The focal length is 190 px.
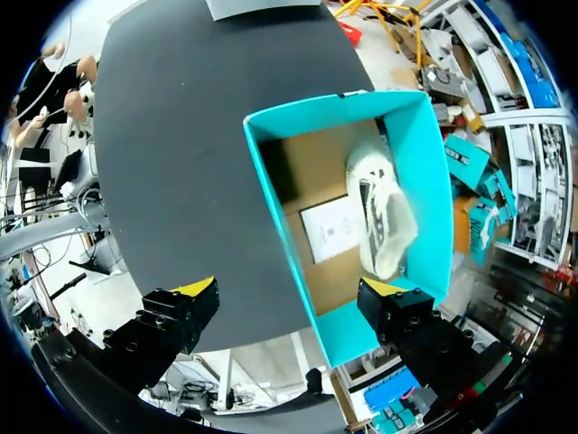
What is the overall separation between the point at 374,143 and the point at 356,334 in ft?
1.286

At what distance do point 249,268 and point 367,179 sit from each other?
274mm

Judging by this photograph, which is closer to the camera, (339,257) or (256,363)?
(339,257)

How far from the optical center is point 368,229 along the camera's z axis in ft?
1.075

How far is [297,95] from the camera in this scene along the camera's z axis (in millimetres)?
322

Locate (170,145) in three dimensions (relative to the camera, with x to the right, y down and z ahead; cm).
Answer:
(-23.1, -13.4, 29.7)

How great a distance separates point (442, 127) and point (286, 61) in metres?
1.487

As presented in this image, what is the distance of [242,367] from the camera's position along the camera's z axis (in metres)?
1.297

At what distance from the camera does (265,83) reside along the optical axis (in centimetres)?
30.8

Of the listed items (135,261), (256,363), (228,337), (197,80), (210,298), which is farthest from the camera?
(256,363)

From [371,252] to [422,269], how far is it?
5.60 inches

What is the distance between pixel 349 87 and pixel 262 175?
1.052 feet

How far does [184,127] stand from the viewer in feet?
0.974

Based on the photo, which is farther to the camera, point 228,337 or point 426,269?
point 228,337

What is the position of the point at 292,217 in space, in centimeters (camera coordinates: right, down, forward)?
(0.3, 0.5, 35.7)

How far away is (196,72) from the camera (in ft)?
0.912

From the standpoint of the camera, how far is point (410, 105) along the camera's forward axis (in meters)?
0.245

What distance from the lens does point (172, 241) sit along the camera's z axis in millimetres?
326

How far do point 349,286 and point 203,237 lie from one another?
0.329 m

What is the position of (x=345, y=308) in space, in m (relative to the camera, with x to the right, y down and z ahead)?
(0.126, 0.215, 0.389)

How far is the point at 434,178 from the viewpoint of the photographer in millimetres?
257

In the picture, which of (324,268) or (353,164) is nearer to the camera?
(353,164)

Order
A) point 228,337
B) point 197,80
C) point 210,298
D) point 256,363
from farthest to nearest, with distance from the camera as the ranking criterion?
1. point 256,363
2. point 228,337
3. point 197,80
4. point 210,298
